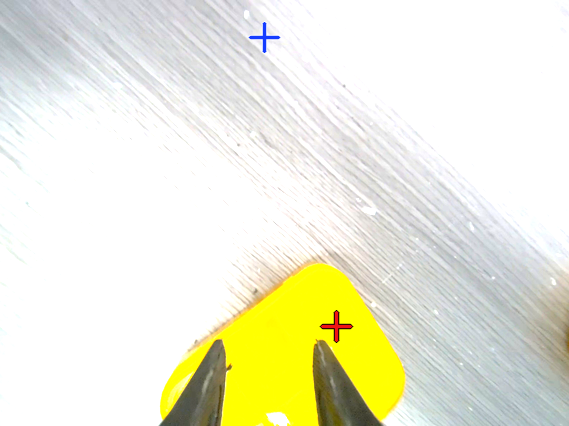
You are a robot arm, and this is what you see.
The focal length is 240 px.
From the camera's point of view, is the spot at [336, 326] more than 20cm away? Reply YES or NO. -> NO.
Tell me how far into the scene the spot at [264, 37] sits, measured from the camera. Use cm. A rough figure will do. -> 12
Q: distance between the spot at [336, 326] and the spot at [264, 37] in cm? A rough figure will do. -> 14
